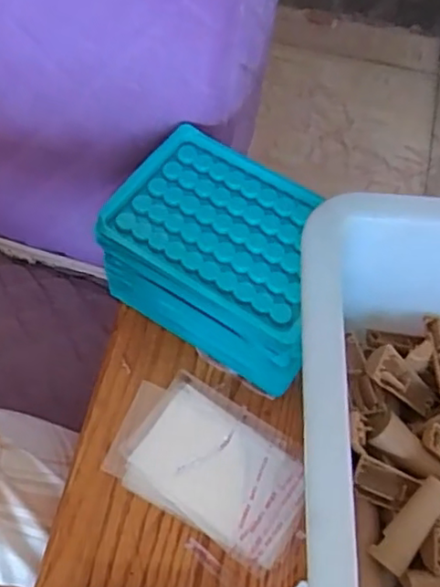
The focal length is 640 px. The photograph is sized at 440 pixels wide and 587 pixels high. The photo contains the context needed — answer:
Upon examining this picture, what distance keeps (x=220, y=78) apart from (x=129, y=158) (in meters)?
0.083

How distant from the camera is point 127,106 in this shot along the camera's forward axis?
403 millimetres

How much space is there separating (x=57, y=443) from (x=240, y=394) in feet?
0.452

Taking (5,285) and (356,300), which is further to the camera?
(5,285)

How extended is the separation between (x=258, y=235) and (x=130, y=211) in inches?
2.99

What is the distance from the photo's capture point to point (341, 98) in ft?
3.983

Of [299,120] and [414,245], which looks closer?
[414,245]

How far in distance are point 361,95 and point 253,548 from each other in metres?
1.034

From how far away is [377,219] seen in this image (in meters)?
0.322

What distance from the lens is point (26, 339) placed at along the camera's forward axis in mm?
511

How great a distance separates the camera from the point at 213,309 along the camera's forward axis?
1.195 ft

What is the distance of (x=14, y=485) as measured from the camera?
38.9 centimetres

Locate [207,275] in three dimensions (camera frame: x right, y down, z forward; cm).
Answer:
(-0.7, -1.0, 35.6)

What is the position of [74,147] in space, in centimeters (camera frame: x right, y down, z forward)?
(-9.9, -9.9, 43.2)

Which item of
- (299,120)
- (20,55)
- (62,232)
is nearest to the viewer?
(20,55)

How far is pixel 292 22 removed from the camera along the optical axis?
1.323 m

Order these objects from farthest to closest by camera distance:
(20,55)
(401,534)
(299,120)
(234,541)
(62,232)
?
(299,120) > (62,232) > (20,55) > (234,541) > (401,534)

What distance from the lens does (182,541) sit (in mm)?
358

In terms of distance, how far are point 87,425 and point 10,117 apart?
211 mm

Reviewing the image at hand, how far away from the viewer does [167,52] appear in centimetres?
37.2

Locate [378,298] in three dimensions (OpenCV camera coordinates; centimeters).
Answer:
(8.9, 0.3, 37.4)

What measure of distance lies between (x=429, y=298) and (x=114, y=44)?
9.15 inches
